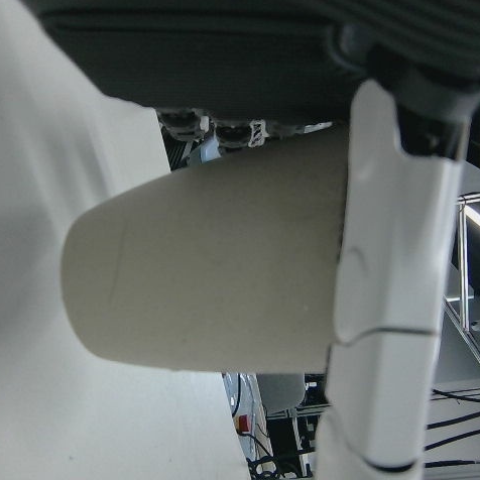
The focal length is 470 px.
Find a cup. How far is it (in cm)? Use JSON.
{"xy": [201, 289], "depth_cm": 11.7}
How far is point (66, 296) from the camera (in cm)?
14.4
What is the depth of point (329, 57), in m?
0.076
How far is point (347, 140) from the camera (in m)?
0.114
